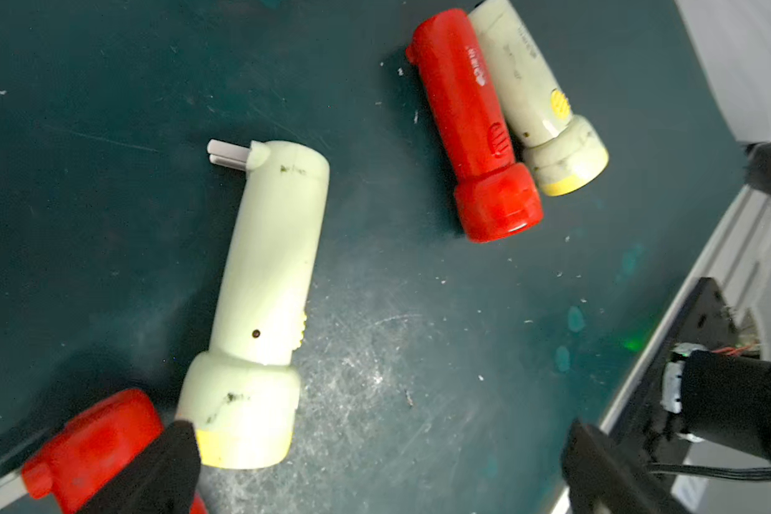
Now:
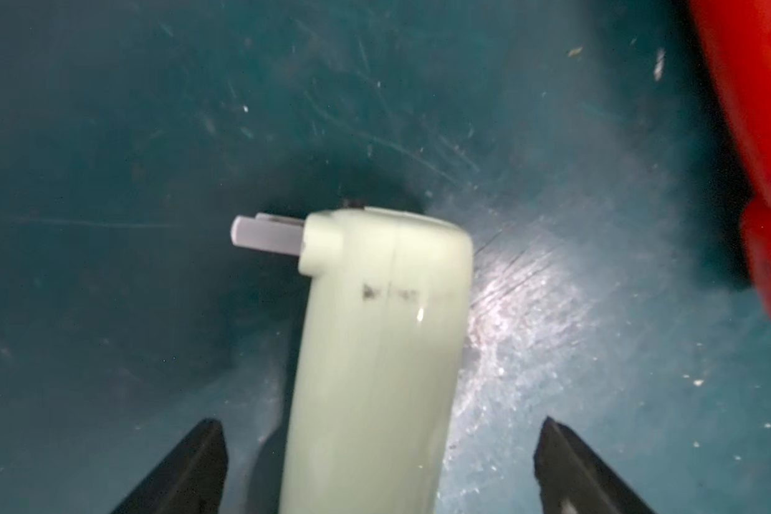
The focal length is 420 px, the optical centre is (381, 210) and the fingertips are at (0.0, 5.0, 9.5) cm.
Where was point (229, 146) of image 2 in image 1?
[199, 113]
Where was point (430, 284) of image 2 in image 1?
[312, 170]
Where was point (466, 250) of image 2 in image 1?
[327, 166]
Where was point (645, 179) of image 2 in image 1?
[413, 169]
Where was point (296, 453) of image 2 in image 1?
[237, 252]
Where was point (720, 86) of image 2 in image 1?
[438, 125]
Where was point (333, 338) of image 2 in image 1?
[263, 191]
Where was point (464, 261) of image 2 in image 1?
[326, 169]
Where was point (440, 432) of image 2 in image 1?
[314, 246]
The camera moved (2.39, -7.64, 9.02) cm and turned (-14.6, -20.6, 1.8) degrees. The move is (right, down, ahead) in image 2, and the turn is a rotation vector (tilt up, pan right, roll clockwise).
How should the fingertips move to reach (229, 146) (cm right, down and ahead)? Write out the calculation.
Same point in image 1: (199, 113)
Lens distortion: small
Without the rotation = (199, 113) rotated by (14.6, 20.6, -1.8) degrees = (348, 8)
Disparity in y = 8 - 146 = -138 px
Pixels from centre = 8 - 210 = -202 px
Depth = (focal length * move down - pixels from centre * move ahead) / disparity = (420 * (-7.64) - (-202) * 9.02) / (-138) = (-3208.8 - (-1822.04)) / (-138) = -1386.76 / (-138) = 10.0 cm
Right of the camera = (x - centre x) * depth / focal length = (229 - 381) * 10.0 / 420 = -3.6 cm
Down from the camera = (y - centre y) * depth / focal length = (146 - 210) * 10.0 / 420 = -1.5 cm
Offset = (right, down, depth) - fingertips = (-3.6, -1.5, 10.0) - (0.0, 5.0, 9.5) = (-3.6, -6.5, 0.5) cm
Is that point where the fingertips would close? no
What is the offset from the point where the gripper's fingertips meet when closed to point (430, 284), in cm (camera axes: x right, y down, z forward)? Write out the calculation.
Same point in image 1: (312, 170)
Lens distortion: small
Without the rotation = (312, 170) rotated by (14.6, 20.6, -1.8) degrees = (463, 55)
Disparity in y = 55 - 284 = -229 px
Pixels from centre = 55 - 210 = -155 px
Depth = (focal length * move down - pixels from centre * move ahead) / disparity = (420 * (-7.64) - (-155) * 9.02) / (-229) = (-3208.8 - (-1398.1)) / (-229) = -1810.7 / (-229) = 7.9 cm
Right of the camera = (x - centre x) * depth / focal length = (430 - 381) * 7.9 / 420 = 0.9 cm
Down from the camera = (y - centre y) * depth / focal length = (284 - 210) * 7.9 / 420 = 1.4 cm
Offset = (right, down, depth) - fingertips = (0.9, 1.4, 7.9) - (0.0, 5.0, 9.5) = (0.9, -3.6, -1.6) cm
Is that point where the fingertips would close? no
